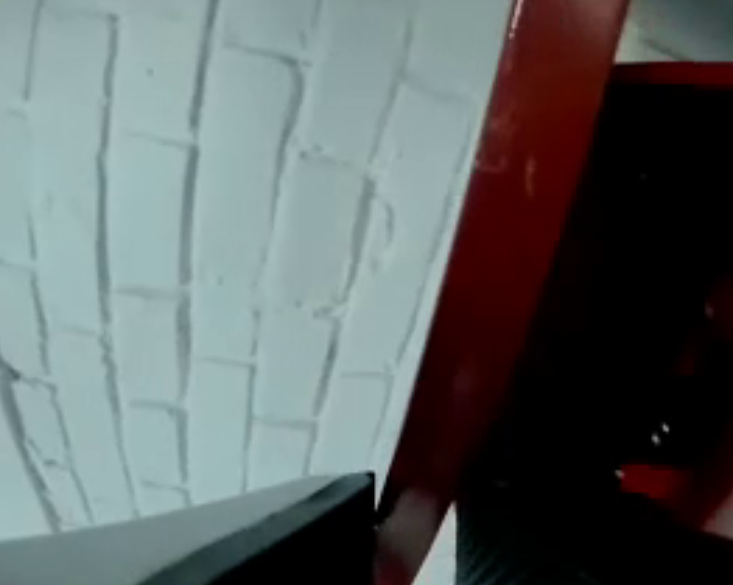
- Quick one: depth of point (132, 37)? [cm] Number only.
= 23.9
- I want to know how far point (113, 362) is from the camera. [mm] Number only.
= 355
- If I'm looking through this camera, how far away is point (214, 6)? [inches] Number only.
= 9.2
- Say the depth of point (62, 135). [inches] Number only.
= 10.4
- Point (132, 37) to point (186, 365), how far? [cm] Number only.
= 25.6
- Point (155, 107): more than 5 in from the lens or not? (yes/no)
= yes
